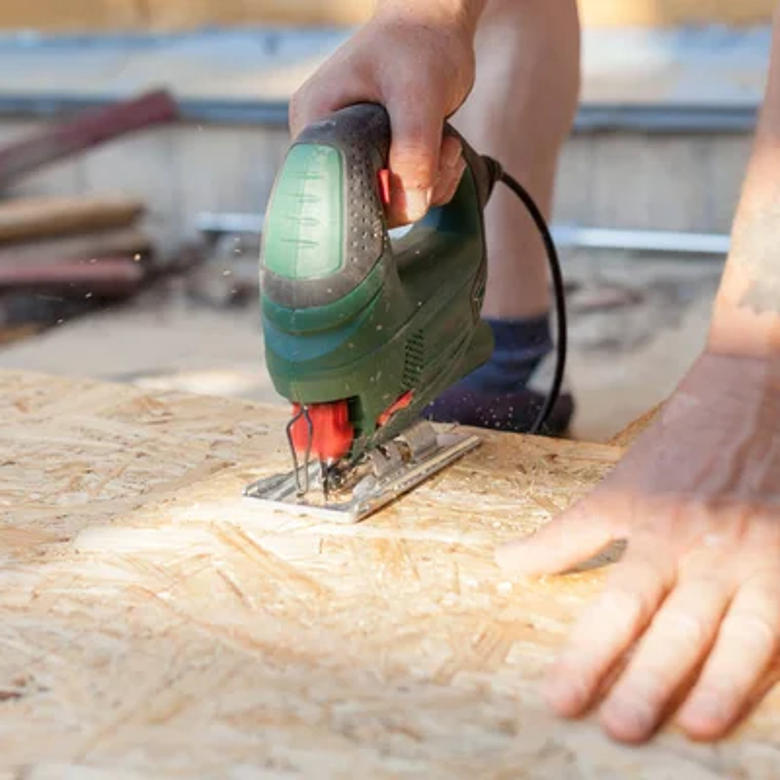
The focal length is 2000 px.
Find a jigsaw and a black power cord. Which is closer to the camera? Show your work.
Jigsaw: pixel (373, 318), depth ≈ 94.1 cm
Black power cord: pixel (556, 295), depth ≈ 122.8 cm
Compare the depths: 94.1 < 122.8
Answer: jigsaw
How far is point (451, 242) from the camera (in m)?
1.04
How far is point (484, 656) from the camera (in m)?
0.84
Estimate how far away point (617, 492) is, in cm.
86.6
